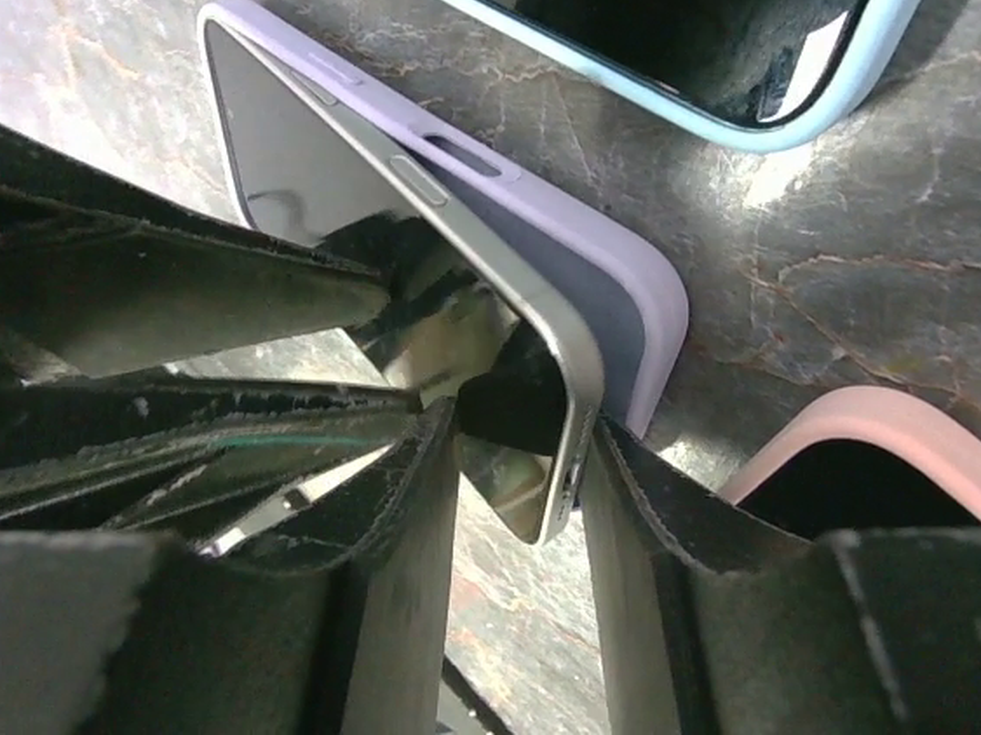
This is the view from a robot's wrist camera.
The lateral shift required before the jaws line up with the phone at (617, 281) is 1.6cm to the right.
The estimated depth of the phone at (617, 281) from the camera is 11.4cm.
